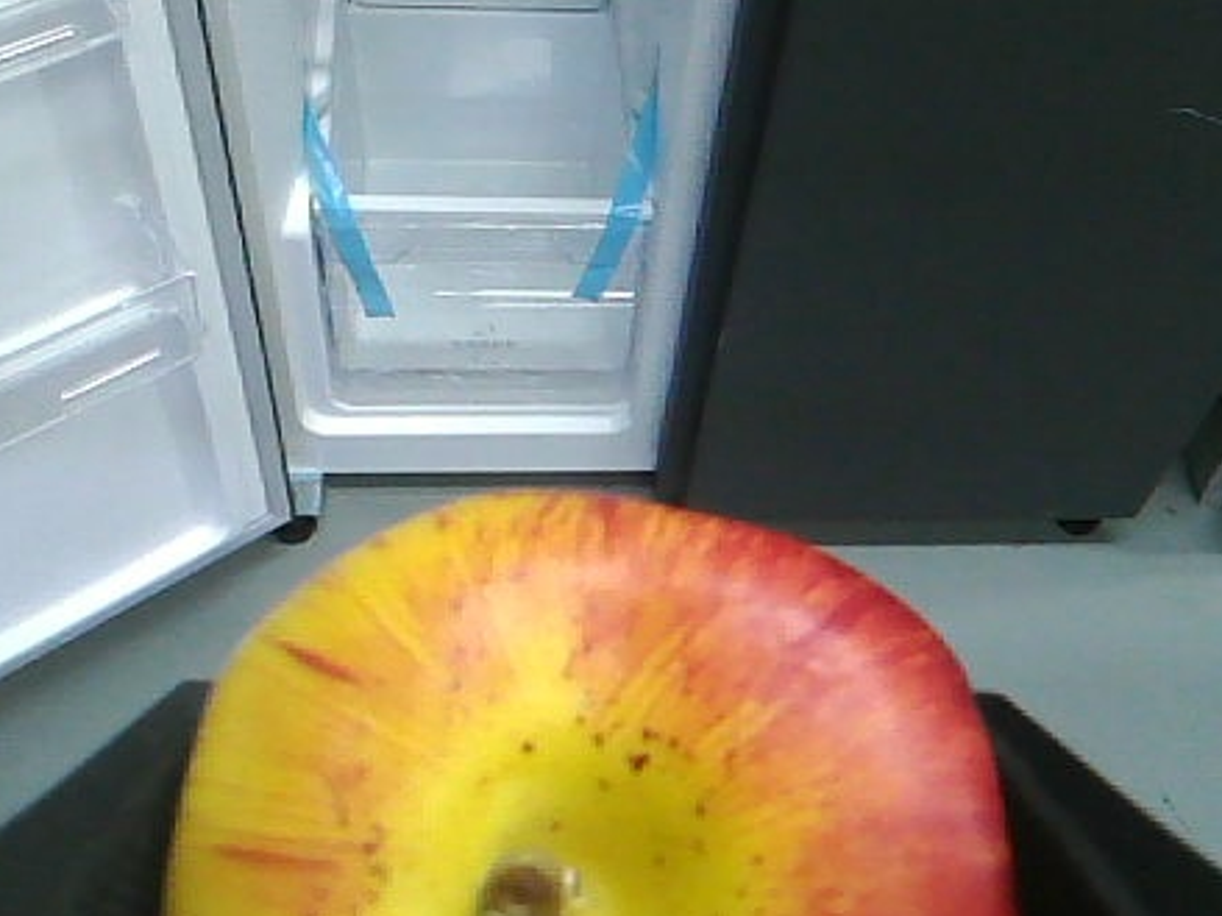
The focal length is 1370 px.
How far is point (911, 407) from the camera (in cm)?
123.3
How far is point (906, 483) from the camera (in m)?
1.327
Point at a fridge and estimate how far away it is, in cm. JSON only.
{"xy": [187, 168], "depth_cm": 92.6}
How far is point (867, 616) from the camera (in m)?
0.104
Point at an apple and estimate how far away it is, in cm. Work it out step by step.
Pixel: (594, 822)
Edge pixels: (179, 824), (1003, 824)
Size in pixels = 1003 - 179 = 824 px
Actual size ≈ 5.7 cm
Depth = focal length * actual size / size in pixels = 1370 * 5.7 / 824 = 9.5 cm
